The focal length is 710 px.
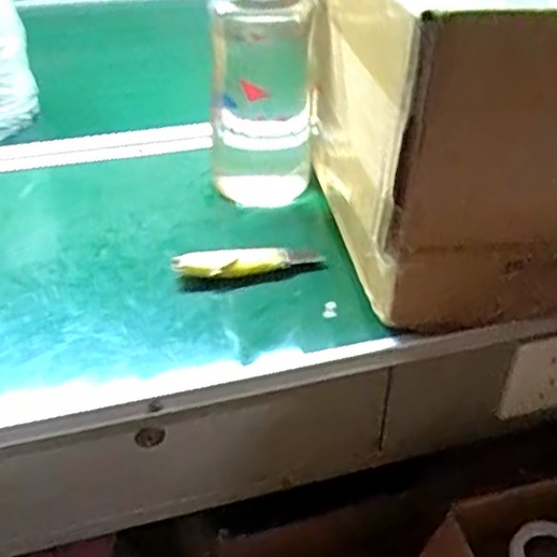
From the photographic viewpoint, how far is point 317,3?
1.843ft

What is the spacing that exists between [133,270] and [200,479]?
0.548 feet

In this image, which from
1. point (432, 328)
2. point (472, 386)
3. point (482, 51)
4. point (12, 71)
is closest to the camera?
point (482, 51)

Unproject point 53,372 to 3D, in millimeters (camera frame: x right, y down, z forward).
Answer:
(-147, 61, 459)

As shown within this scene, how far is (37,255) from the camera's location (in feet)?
1.787

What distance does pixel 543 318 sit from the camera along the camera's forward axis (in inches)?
20.09

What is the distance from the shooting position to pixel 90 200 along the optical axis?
0.609 meters

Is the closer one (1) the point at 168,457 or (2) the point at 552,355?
(1) the point at 168,457

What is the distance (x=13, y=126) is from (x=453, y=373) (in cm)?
50.7

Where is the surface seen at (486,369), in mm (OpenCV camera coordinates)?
(166, 73, 570)

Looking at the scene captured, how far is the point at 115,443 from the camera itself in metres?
0.490

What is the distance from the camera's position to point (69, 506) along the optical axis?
513mm

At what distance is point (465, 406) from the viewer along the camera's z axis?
23.11 inches

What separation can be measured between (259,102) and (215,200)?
0.111 metres

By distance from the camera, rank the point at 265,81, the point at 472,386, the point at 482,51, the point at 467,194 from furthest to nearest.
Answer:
the point at 265,81, the point at 472,386, the point at 467,194, the point at 482,51

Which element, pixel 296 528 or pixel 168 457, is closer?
pixel 168 457

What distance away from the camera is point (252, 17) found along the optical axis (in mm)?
599

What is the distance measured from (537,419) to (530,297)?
0.617 ft

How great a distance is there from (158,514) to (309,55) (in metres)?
0.394

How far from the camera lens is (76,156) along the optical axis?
2.219ft

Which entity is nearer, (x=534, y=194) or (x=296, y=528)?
(x=534, y=194)

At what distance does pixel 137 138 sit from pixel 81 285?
23.6cm

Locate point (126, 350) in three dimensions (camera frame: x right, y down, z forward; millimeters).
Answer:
(-102, 48, 474)
